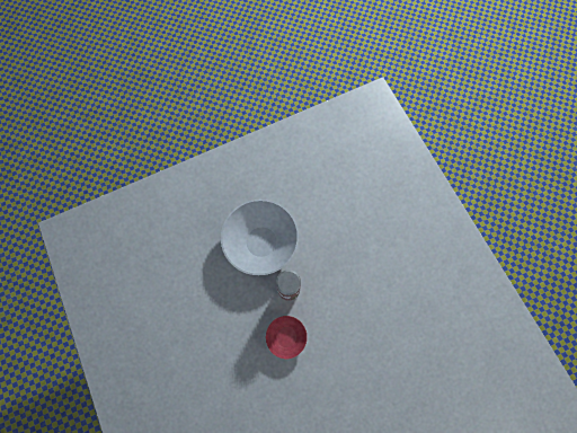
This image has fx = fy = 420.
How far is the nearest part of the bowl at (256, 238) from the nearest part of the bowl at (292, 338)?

roughly 101 millimeters

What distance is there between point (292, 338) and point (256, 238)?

roughly 256 millimeters

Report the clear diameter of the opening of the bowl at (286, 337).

roughly 92 millimeters

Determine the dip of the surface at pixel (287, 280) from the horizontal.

roughly 0 deg

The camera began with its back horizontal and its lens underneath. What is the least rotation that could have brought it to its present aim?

roughly 17 deg

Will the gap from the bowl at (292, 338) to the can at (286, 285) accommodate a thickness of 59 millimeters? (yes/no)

no

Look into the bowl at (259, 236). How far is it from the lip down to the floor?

roughly 58 millimeters

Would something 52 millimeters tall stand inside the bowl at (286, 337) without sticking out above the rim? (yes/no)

no

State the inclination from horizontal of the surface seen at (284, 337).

roughly 0 deg

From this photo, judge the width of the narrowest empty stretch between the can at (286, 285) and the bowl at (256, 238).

roughly 17 millimeters

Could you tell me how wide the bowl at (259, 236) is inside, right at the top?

roughly 176 millimeters

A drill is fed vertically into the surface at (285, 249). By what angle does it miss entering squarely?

roughly 48 deg

